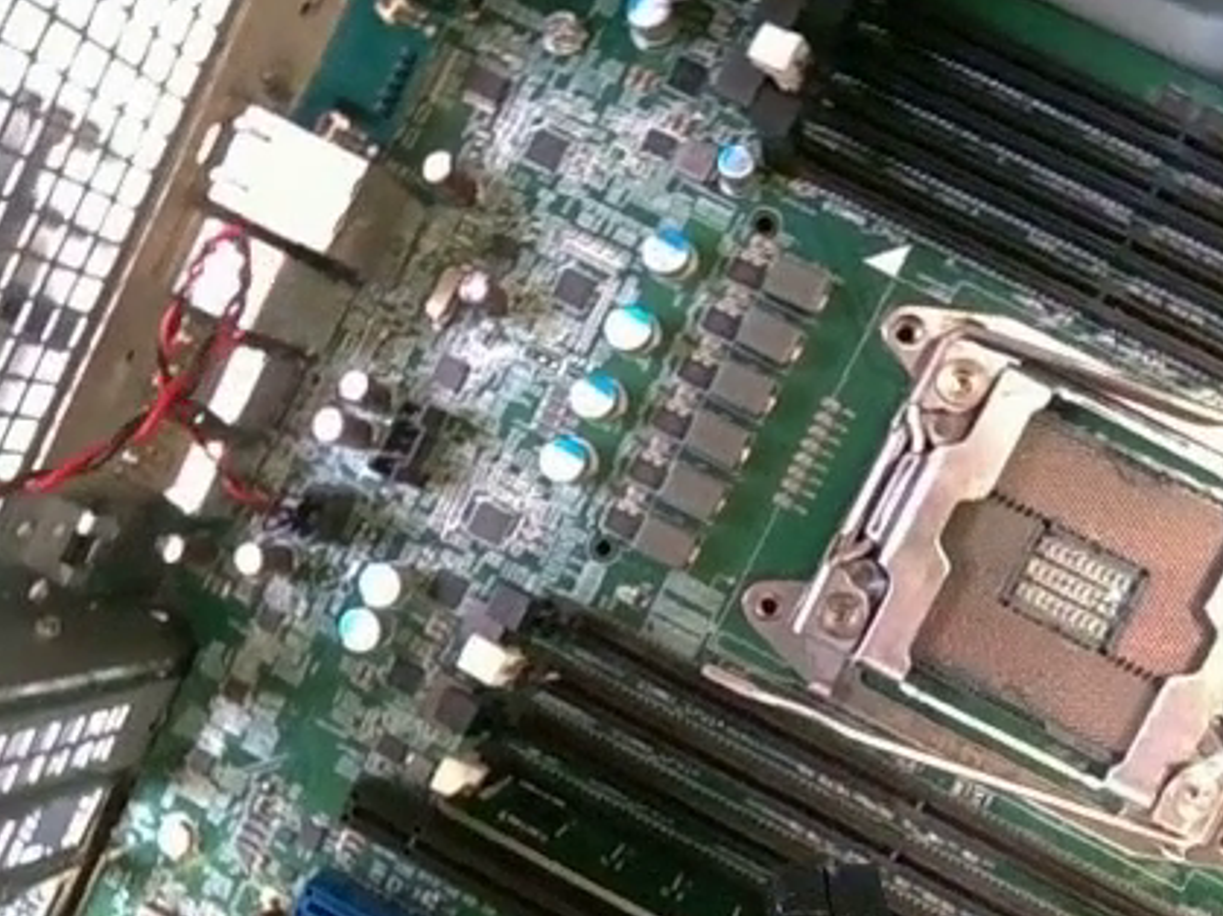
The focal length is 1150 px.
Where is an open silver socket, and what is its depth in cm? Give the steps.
Position in the image: (1066, 581)
Edges: (979, 774), (1164, 387)
Size in the image = √((1164 − 979)² + (774 − 387)²) = 429 px
Physical size ≈ 7.6 cm
Distance from the camera = focal length × physical size / size in the image = 1150 × 7.6 / 429 = 20.4 cm
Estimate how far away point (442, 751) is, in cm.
21.8
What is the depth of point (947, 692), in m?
0.207
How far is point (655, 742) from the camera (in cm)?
21.0
